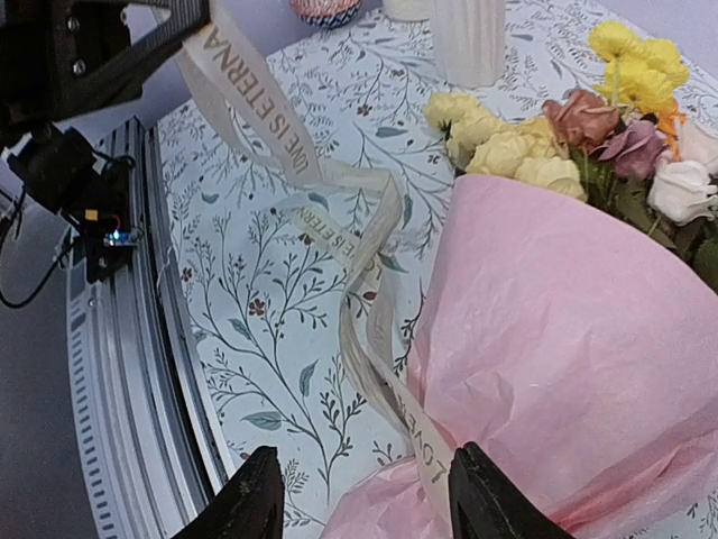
[request] left or right: which way should the vase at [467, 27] move to be centred horizontally in the shot?
1: left 2: right
[reply] 1
[request] In image coordinates, is the yellow bloom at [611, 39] located right or left of the vase?
1: left 2: right
[reply] 2
[request] Would the gripper fingertips undershoot the vase given a forward move of 5.5 inches?
1: No 2: Yes
[reply] 2
[request] What's the vertical direction in the image for the gripper to retreat from the vase?
1: up 2: down
[reply] 2
[request] Would the fingertips undershoot the level of the yellow bloom were the gripper moved 3 inches forward along its axis?
1: Yes 2: No
[reply] 1
